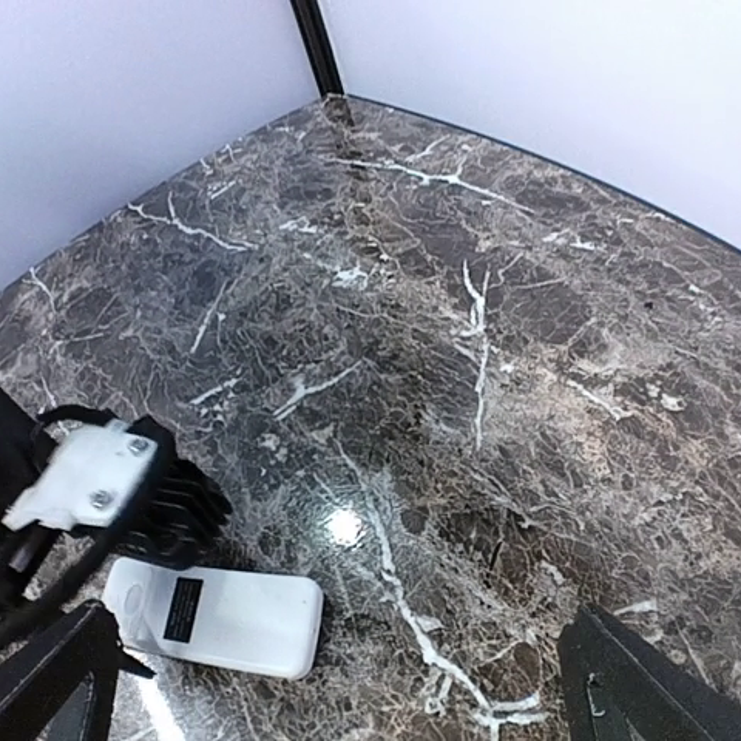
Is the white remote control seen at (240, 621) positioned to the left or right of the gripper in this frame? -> Left!
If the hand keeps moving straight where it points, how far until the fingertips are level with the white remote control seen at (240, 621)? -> Still 10.6cm.
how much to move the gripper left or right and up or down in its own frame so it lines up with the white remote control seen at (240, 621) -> Move 5.2cm left and 13.4cm down.
